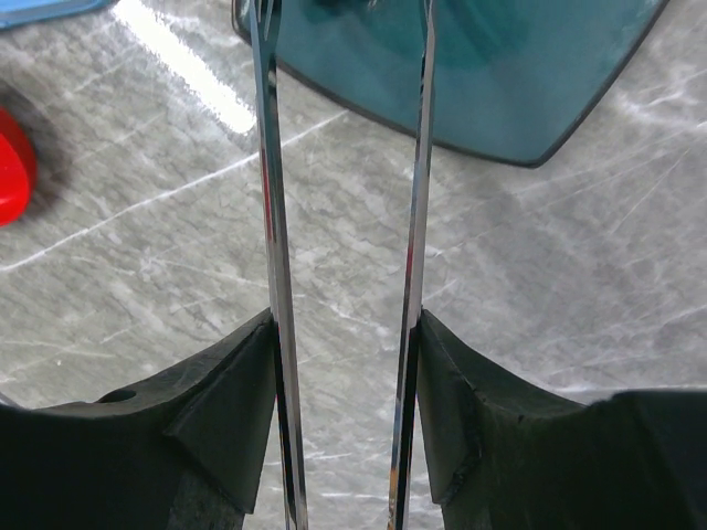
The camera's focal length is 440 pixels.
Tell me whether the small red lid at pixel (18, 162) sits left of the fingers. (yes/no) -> yes
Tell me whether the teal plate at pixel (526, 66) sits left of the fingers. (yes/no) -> no
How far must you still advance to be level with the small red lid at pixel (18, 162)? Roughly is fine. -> 12 cm
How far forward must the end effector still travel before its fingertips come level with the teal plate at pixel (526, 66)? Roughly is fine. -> 12 cm
